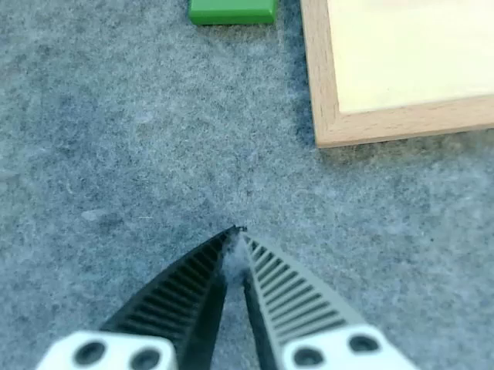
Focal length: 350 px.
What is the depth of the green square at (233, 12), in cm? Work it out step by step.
Physical size: about 3.6 cm
Edge pixels: (188, 12), (275, 12)
Size in the image = 275 - 188 = 87 px
Distance from the camera = focal length * physical size / size in the image = 350 * 3.6 / 87 = 14.5 cm
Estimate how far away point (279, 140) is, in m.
0.138
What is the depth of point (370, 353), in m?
0.071
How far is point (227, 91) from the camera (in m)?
0.145
